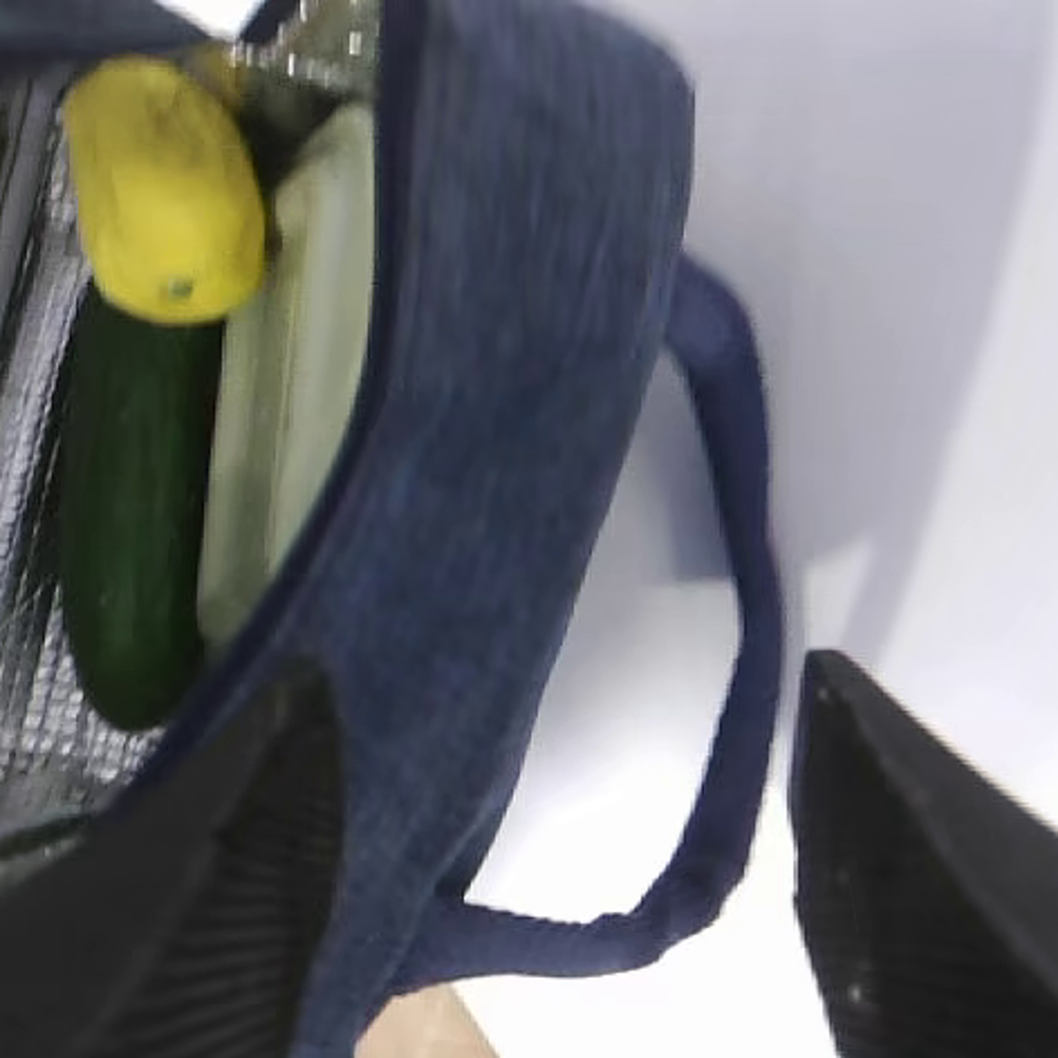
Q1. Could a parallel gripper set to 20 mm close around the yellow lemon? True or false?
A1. false

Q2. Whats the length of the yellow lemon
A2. Somewhere around 63 mm.

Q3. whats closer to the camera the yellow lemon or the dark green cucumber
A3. The yellow lemon, it seems.

